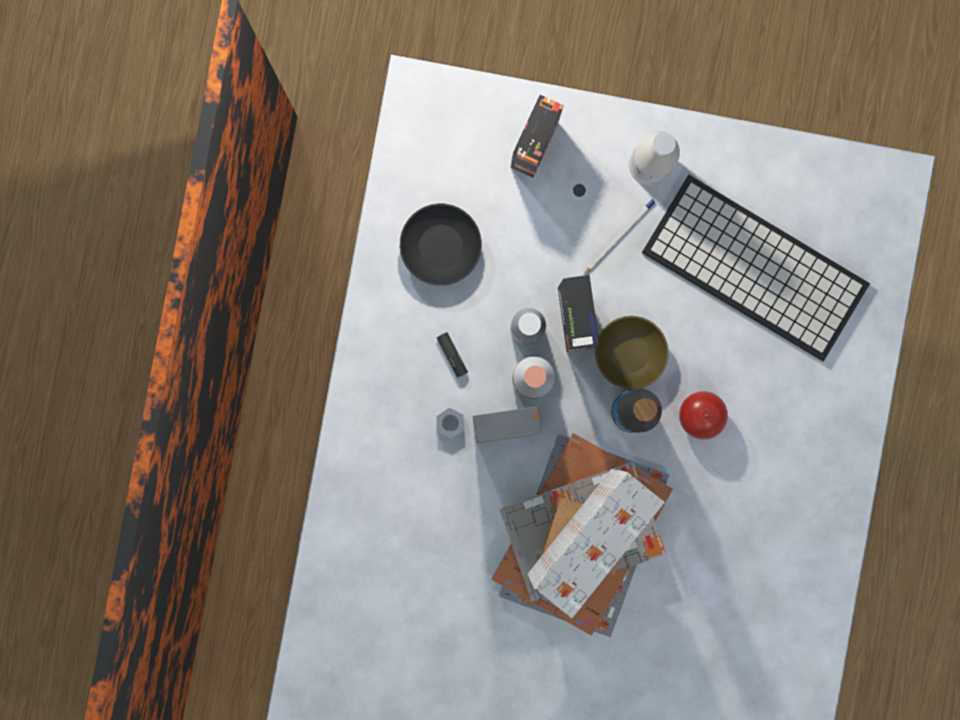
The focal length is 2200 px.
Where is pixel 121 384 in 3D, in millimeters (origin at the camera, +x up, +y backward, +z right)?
(-45, -4055, -660)

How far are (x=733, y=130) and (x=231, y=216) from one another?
30.74 inches

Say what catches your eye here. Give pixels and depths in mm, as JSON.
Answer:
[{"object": "box", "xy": [578, 313], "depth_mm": 2948}, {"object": "bowl", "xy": [440, 244], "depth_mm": 3131}]

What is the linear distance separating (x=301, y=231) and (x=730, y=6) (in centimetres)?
89.8

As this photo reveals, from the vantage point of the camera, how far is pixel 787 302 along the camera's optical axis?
10.241ft

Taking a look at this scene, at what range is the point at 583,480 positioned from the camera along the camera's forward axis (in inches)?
121.27

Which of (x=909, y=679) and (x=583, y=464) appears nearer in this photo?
(x=583, y=464)

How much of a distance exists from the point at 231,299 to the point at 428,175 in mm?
563

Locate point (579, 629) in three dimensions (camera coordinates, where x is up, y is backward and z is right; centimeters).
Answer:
(-38.1, -311.7, 14.1)

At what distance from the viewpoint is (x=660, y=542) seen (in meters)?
3.078

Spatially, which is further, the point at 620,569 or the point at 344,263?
the point at 344,263

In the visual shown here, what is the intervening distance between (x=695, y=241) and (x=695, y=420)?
10.14 inches

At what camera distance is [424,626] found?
311.5 cm

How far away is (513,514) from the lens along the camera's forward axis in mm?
3078

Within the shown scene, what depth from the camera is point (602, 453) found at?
3097mm

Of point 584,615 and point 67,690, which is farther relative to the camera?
point 67,690

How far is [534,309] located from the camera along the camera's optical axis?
3.045 meters

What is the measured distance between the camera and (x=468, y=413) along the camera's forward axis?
3.127m
